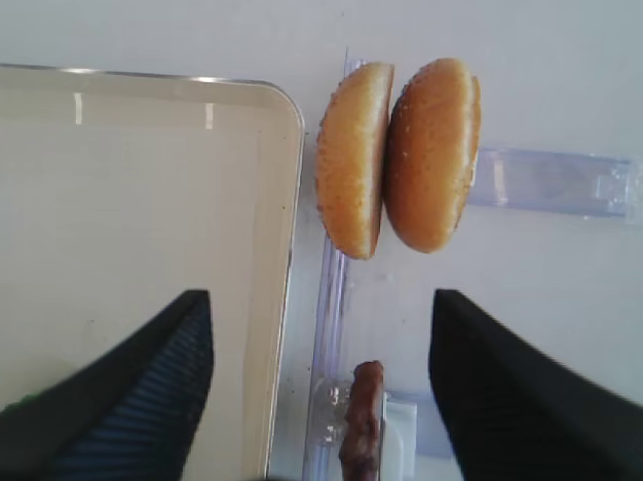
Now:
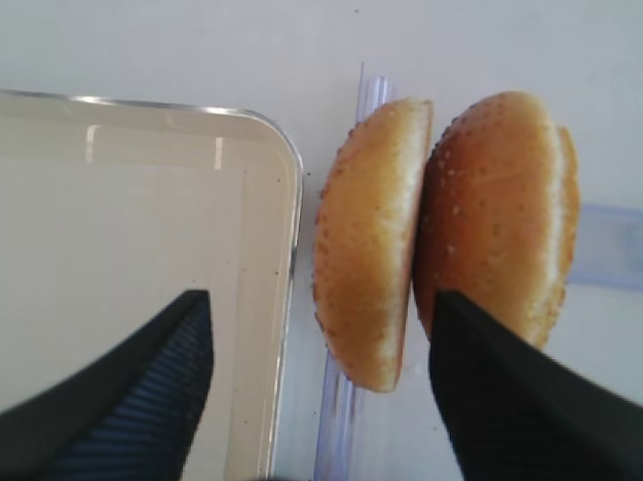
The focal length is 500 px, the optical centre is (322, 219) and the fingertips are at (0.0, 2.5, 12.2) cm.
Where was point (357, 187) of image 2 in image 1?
[345, 109]
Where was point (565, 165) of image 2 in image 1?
[473, 96]
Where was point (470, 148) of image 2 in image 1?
[417, 91]
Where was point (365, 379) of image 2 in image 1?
[349, 241]
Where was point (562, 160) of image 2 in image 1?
[471, 93]
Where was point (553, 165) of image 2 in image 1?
[465, 95]
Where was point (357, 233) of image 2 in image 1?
[344, 136]
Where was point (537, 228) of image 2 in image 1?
[455, 132]
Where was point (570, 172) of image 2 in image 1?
[476, 100]
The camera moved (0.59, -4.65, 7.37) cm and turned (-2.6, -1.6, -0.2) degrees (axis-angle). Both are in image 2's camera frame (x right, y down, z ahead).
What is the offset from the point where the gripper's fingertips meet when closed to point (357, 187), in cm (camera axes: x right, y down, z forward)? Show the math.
Same point in image 1: (345, 109)
Lens distortion: small
Corrected for the turn = (345, 109) rotated by (2.6, 1.6, 0.2) degrees = (360, 85)
Parallax in y = 85 − 187 = -102 px
Pixels from centre = 85 − 219 = -134 px
Depth = (focal length × move down − pixels from centre × move ahead) ÷ parallax = (500 × (-4.65) − (-134) × 7.37) ÷ (-102) = (-2325 − (-987.58)) ÷ (-102) = -1337.42 ÷ (-102) = 13.1 cm
Right of the camera = (x − centre x) × depth ÷ focal length = (357 − 322) × 13.1 ÷ 500 = 0.9 cm
Down from the camera = (y − centre y) × depth ÷ focal length = (187 − 219) × 13.1 ÷ 500 = -0.8 cm
Offset = (right, down, depth) − fingertips = (0.9, -0.8, 13.1) − (0.0, 2.5, 12.2) = (0.9, -3.3, 0.9) cm
Between the fingers? no
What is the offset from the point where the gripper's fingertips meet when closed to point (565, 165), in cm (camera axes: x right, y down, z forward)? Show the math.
Same point in image 1: (473, 96)
Lens distortion: small
Corrected for the turn = (473, 96) rotated by (2.6, 1.6, 0.2) degrees = (491, 71)
Parallax in y = 71 − 165 = -94 px
Pixels from centre = 71 − 219 = -148 px
Depth = (focal length × move down − pixels from centre × move ahead) ÷ parallax = (500 × (-4.65) − (-148) × 7.37) ÷ (-94) = (-2325 − (-1090.76)) ÷ (-94) = -1234.24 ÷ (-94) = 13.1 cm
Right of the camera = (x − centre x) × depth ÷ focal length = (565 − 322) × 13.1 ÷ 500 = 6.4 cm
Down from the camera = (y − centre y) × depth ÷ focal length = (165 − 219) × 13.1 ÷ 500 = -1.4 cm
Offset = (right, down, depth) − fingertips = (6.4, -1.4, 13.1) − (0.0, 2.5, 12.2) = (6.4, -3.9, 0.9) cm
Between the fingers? no
